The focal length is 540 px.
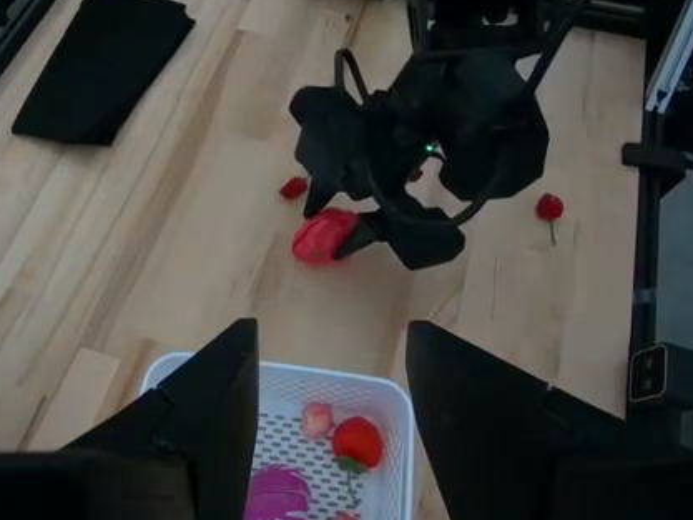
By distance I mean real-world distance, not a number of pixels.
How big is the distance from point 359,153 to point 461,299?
200 millimetres

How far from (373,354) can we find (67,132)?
39.4cm

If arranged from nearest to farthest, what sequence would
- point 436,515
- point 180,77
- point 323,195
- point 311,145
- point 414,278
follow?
point 311,145
point 436,515
point 323,195
point 414,278
point 180,77

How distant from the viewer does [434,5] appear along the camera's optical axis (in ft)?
1.085

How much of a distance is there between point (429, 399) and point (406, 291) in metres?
0.421

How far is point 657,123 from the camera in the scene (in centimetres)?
62.3

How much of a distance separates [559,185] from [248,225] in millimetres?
322

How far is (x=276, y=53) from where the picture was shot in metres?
0.637

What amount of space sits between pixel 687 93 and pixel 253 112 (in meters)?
0.489

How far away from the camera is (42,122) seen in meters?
0.554

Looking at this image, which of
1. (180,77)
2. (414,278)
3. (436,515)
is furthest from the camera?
(180,77)

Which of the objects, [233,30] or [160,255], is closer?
[160,255]

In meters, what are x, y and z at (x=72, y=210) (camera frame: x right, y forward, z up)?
(-0.283, 0.526, 0.052)

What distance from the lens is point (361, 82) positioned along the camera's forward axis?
1.935 feet

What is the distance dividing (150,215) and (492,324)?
0.348 m

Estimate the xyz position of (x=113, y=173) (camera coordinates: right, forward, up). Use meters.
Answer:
(-0.248, 0.549, 0.092)

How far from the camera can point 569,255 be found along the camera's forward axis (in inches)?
21.42

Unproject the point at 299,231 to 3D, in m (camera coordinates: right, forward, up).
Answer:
(-0.045, 0.500, 0.026)

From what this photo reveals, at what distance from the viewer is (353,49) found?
0.647 meters

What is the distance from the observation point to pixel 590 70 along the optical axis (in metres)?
0.654

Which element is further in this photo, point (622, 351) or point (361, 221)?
point (622, 351)

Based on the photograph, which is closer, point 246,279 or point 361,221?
point 361,221

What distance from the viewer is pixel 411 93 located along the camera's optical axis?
0.380 meters
